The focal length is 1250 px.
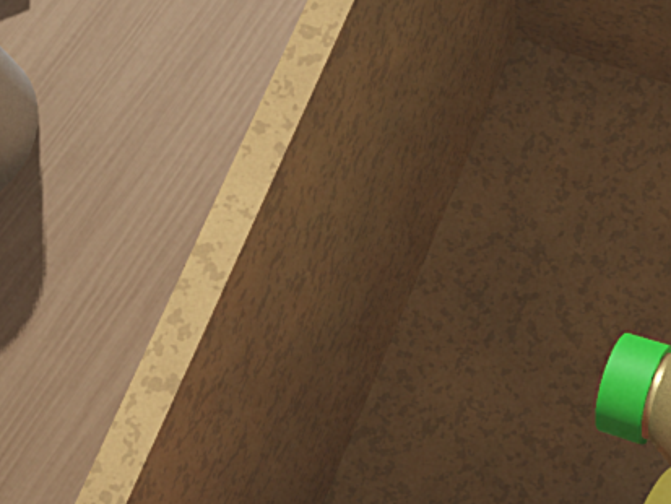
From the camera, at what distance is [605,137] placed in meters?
0.518

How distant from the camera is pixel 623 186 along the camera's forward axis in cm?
51.1

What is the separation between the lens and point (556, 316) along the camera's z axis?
500mm

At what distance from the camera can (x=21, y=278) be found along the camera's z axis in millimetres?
546

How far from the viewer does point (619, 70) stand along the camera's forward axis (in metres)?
0.525

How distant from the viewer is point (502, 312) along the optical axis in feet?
1.655

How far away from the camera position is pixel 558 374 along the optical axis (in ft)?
1.621

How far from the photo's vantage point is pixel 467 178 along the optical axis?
1.714ft

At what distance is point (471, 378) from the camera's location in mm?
499
